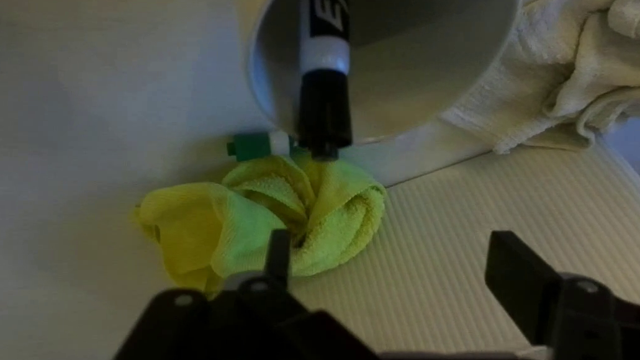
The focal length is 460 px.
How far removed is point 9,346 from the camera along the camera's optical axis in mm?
509

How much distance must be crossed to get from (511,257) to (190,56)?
0.188 metres

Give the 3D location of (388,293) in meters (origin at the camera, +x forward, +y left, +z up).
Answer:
(0.349, -0.052, -0.087)

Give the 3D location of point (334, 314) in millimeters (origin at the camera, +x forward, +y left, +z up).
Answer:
(352, -11, -105)

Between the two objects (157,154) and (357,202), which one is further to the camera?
(357,202)

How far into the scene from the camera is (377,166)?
1.215 ft

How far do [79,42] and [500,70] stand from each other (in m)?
0.251

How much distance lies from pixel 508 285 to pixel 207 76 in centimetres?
19.0

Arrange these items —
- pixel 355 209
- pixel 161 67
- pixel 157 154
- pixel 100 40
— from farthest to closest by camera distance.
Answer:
pixel 355 209 > pixel 157 154 > pixel 161 67 > pixel 100 40

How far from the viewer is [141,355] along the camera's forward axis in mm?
91

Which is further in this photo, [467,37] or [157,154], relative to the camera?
[157,154]

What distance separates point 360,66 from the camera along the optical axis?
18.1cm

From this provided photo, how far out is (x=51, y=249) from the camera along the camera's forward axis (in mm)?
364

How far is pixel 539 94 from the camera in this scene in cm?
33.2

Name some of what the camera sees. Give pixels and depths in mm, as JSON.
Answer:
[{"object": "black marker", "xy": [324, 104], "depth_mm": 141}]

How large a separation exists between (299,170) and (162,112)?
9.7 cm

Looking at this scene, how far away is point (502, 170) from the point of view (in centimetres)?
37.8

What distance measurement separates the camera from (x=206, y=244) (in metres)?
0.315
